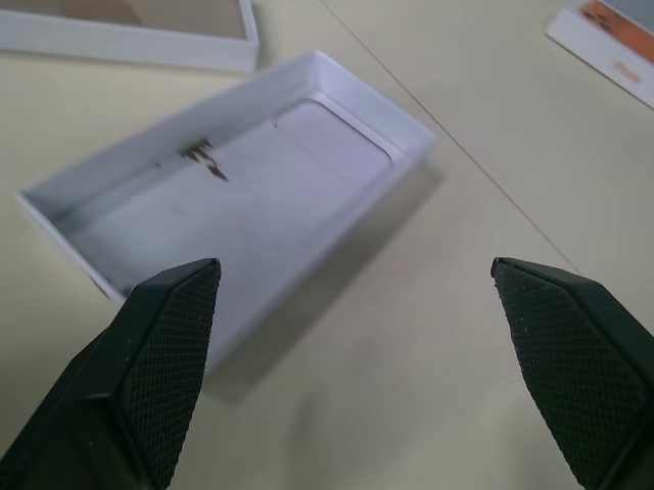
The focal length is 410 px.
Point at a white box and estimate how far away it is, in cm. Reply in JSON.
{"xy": [312, 147], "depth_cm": 26.1}
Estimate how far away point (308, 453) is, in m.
0.16
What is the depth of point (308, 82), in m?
0.29
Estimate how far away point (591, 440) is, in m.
0.07
